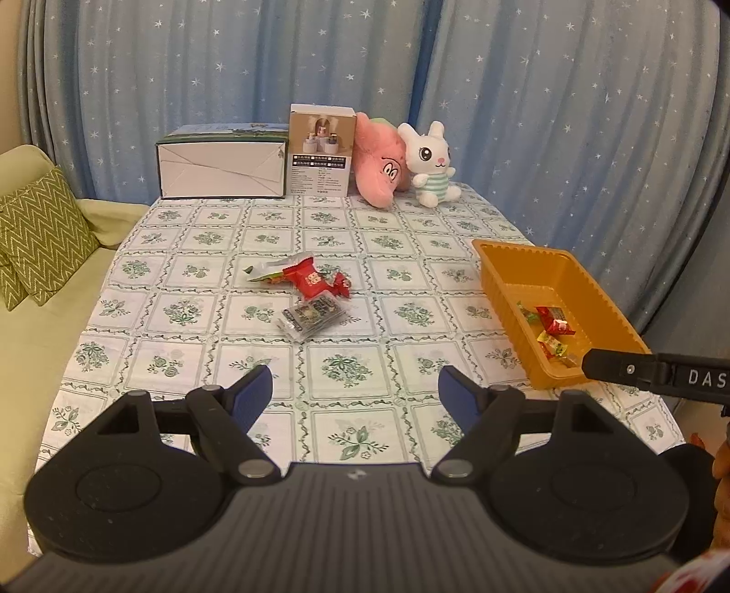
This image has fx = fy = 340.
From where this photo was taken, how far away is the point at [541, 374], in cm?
I'd estimate 33.1 centimetres.
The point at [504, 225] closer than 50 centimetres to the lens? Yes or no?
No
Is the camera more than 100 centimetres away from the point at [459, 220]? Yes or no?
No
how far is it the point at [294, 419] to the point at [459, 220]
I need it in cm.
Estimated: 55.4 centimetres.
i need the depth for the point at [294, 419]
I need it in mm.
302 millimetres from the camera.
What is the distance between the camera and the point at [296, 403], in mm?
The point at [296, 403] sits about 317 millimetres away.
